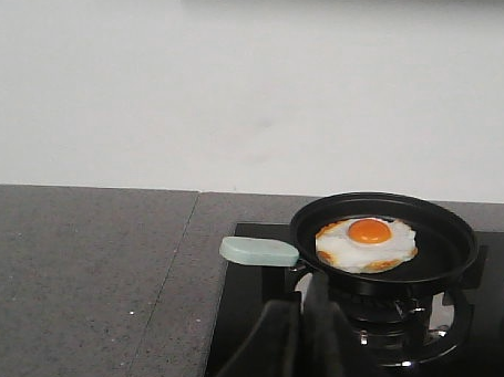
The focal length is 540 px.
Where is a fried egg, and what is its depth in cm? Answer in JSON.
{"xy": [367, 245], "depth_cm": 49.3}
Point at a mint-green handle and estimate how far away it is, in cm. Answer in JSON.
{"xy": [246, 251], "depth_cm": 39.1}
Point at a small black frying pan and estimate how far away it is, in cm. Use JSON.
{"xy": [445, 240], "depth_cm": 51.2}
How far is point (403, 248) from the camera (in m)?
0.491
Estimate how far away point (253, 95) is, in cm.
71.4
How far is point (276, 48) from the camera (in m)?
0.688
